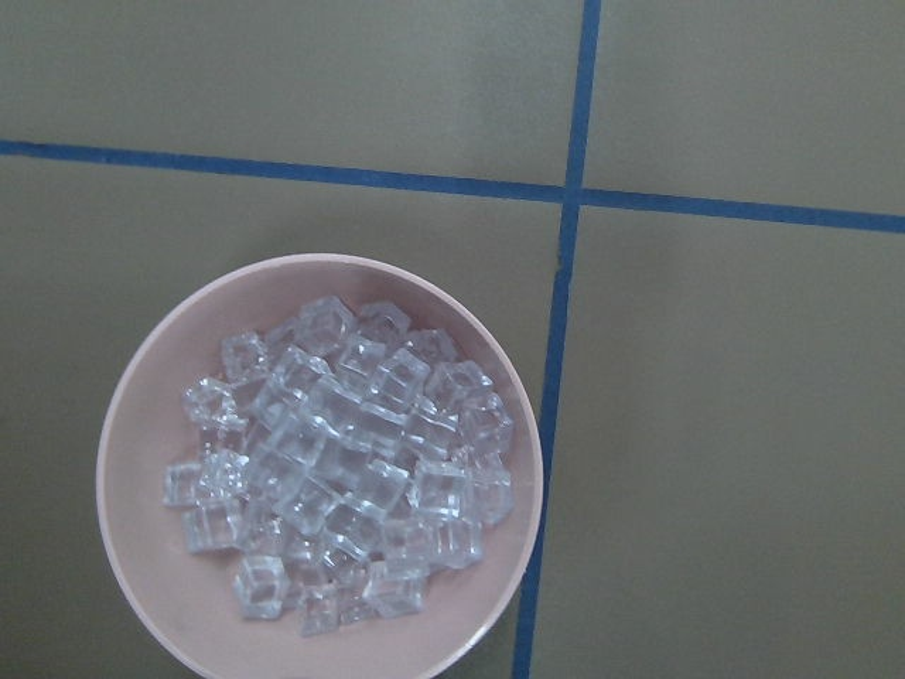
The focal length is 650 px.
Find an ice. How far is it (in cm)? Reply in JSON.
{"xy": [262, 583], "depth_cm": 33.5}
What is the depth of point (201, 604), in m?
0.322
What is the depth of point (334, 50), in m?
0.403
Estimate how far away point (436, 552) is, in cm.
32.9
